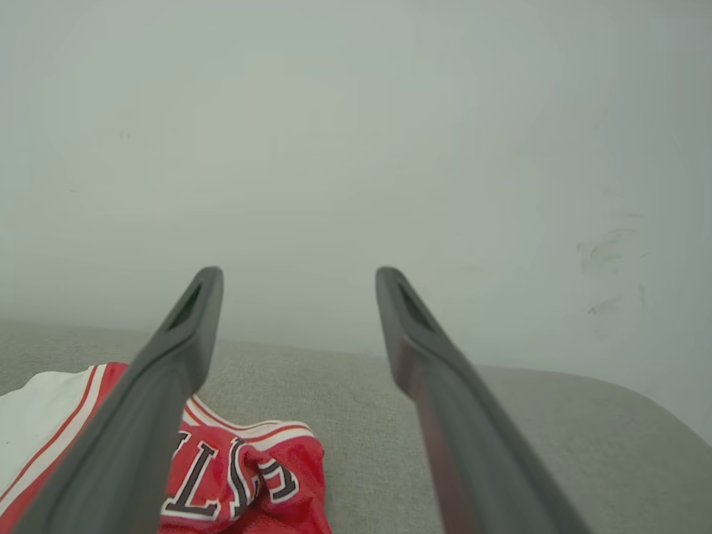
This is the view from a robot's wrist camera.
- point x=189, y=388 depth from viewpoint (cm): 8.0
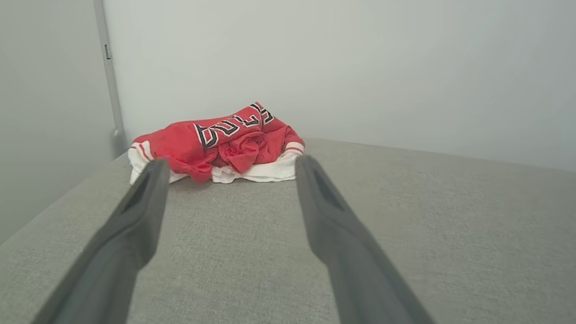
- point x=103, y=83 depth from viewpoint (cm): 73.8
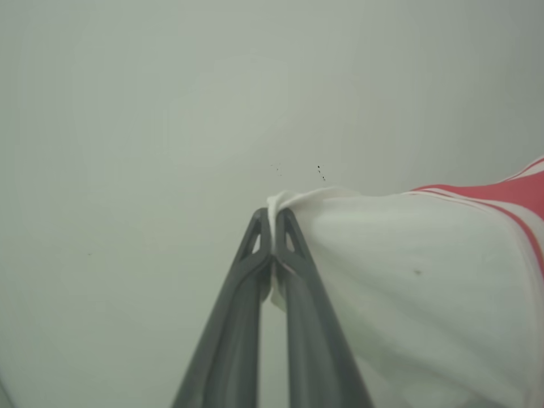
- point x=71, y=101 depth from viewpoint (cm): 53.2
